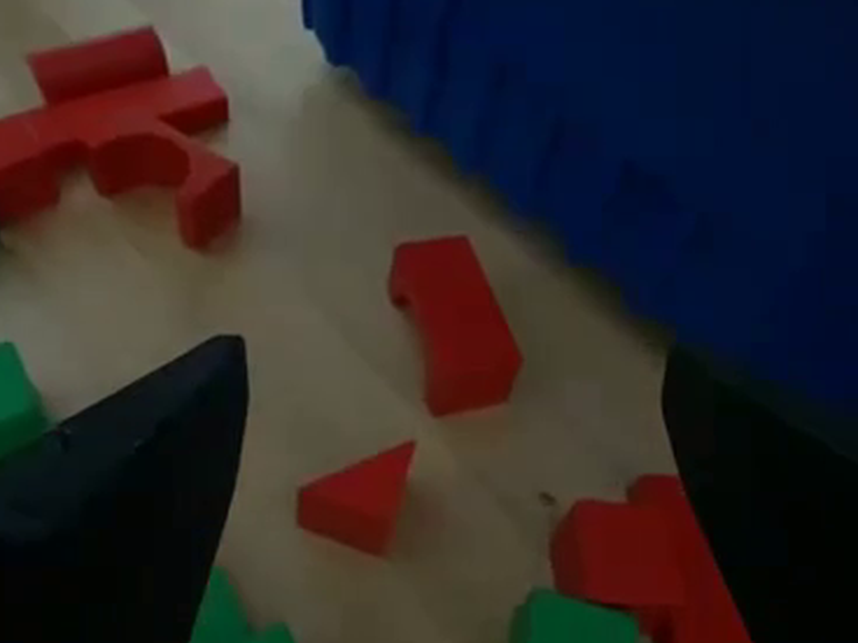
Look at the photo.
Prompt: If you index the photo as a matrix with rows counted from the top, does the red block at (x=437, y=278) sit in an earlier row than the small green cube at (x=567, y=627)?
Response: yes

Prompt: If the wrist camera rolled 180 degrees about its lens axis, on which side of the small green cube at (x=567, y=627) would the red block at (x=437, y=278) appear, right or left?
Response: right

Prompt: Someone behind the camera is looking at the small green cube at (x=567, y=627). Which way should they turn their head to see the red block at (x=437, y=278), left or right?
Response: left

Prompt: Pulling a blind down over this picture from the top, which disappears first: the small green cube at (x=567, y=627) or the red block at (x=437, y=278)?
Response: the red block

